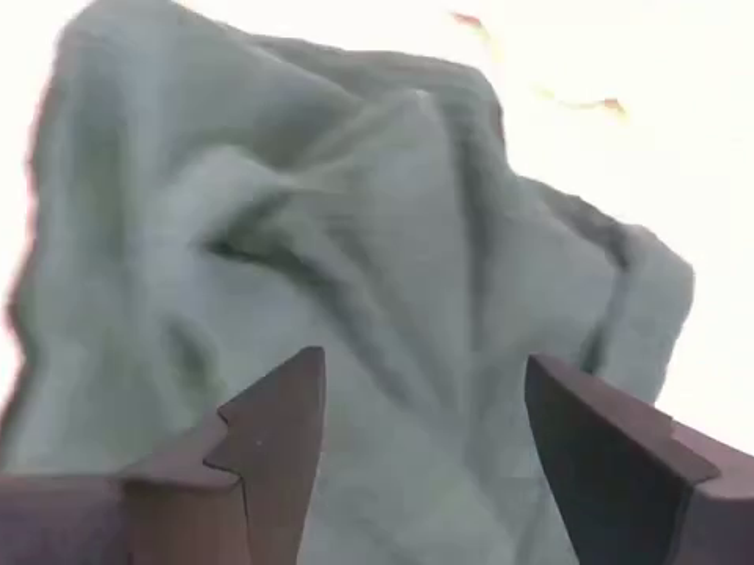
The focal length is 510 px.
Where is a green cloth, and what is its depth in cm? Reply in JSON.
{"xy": [286, 206], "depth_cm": 16.0}
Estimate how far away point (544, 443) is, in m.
0.096
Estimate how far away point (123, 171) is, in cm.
17.3
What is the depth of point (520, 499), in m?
0.182
